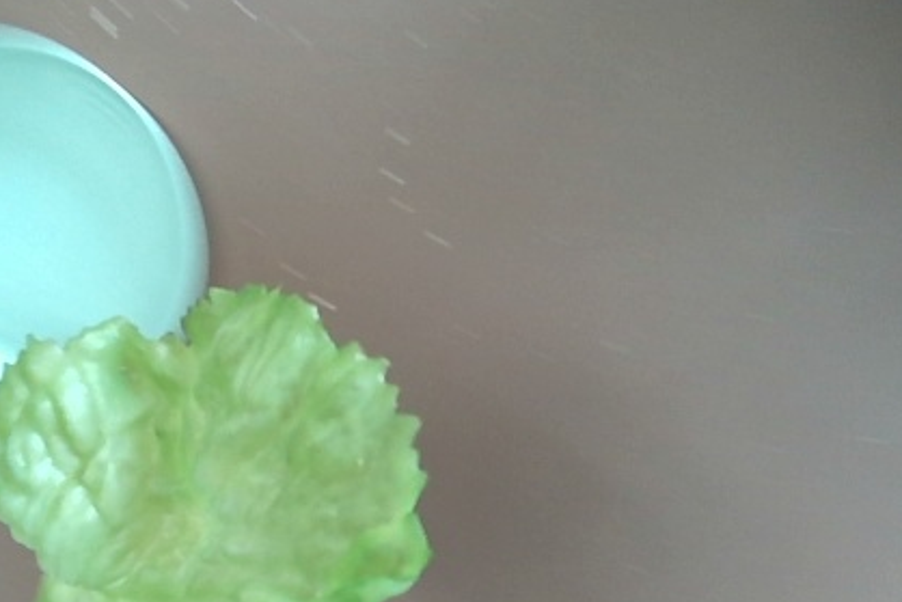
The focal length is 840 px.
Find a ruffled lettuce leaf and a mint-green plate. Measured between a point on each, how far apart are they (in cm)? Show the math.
Ruffled lettuce leaf: pixel (210, 488), depth: about 16.7 cm
Mint-green plate: pixel (5, 201), depth: about 45.0 cm
Offset across the image: about 20.1 cm
Depth offset = 45.0 - 16.7 = 28.3 cm
Distance = sqrt(offset across the image^2 + depth offset^2) = sqrt(20.1^2 + 28.3^2) = 34.7 cm
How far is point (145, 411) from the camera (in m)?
0.17
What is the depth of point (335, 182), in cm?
44.0
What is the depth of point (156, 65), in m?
0.42
